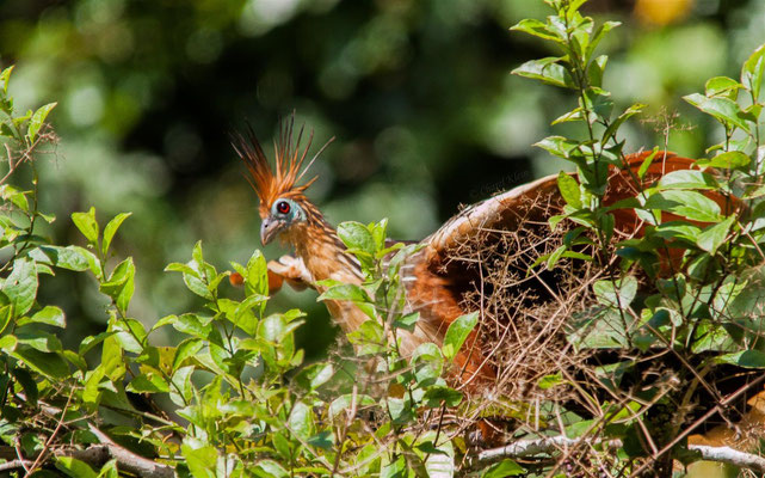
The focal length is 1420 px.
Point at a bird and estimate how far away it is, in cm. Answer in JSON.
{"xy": [433, 253], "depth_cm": 113.6}
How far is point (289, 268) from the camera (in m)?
1.320
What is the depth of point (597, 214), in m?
0.787
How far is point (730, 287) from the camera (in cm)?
79.0
